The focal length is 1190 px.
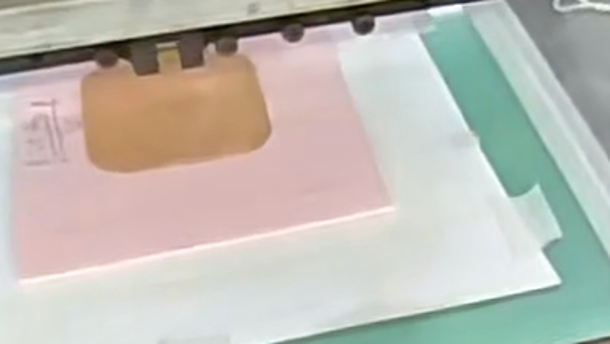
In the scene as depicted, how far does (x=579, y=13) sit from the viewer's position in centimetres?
60.0

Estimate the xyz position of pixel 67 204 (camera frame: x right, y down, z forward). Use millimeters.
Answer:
(-99, 14, 509)

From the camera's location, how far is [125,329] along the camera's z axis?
1.496 ft

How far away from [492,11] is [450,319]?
0.696 feet

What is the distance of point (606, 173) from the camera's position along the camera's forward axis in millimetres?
505

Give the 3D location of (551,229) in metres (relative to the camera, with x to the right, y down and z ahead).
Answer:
(0.101, 0.024, 0.480)

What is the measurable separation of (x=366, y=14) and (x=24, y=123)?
16.8cm

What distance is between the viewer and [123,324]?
458 millimetres

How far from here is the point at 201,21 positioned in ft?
1.48

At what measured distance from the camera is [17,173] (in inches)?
20.80

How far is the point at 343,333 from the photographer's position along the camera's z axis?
0.45m

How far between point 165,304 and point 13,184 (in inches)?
4.05

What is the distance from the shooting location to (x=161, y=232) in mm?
495

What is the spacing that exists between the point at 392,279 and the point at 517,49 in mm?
170

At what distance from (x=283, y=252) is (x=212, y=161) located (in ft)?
0.22

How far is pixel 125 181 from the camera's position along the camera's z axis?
0.52m

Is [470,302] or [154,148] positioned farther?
[154,148]

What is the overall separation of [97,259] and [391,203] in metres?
0.12

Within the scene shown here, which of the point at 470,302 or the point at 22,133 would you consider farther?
the point at 22,133

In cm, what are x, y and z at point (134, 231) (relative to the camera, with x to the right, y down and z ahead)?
(-7.0, 2.4, 49.6)
